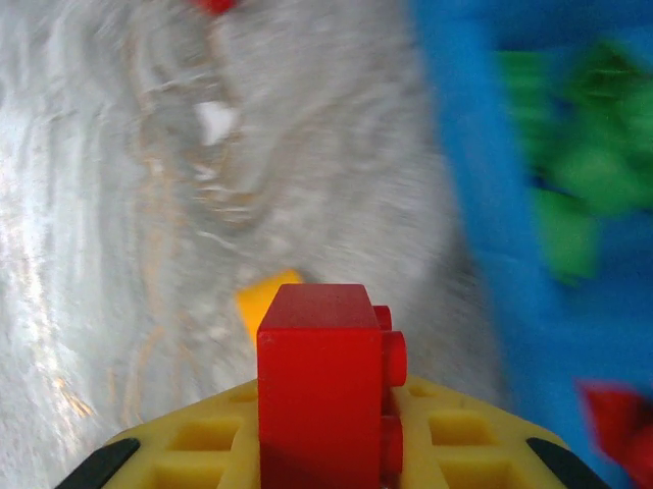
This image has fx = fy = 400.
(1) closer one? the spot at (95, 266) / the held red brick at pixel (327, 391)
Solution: the held red brick at pixel (327, 391)
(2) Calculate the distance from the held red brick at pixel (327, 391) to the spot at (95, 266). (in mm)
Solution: 165 mm
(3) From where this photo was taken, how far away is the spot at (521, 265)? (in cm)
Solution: 16.5 cm
